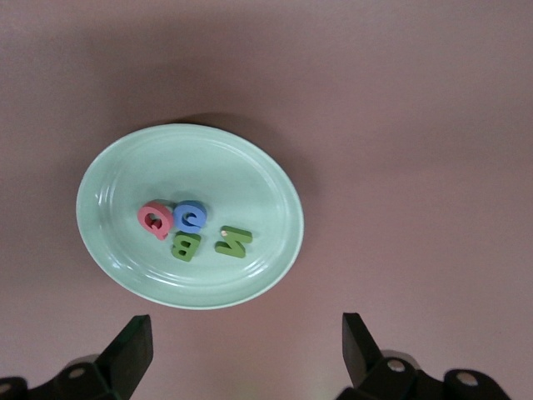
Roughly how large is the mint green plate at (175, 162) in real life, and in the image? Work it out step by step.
True size ≈ 19.3 cm
Edge pixels: (77, 216), (302, 216)
Size in the image = 302 - 77 = 225 px
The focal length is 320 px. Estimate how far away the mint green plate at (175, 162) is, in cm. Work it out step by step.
Distance = focal length · true size / size in the image = 320 · 19.3 / 225 = 27.4 cm
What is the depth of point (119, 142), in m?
0.241
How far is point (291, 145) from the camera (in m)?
0.277
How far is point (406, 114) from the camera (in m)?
0.265
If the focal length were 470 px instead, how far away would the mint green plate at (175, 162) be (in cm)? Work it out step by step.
Distance = focal length · true size / size in the image = 470 · 19.3 / 225 = 40.3 cm
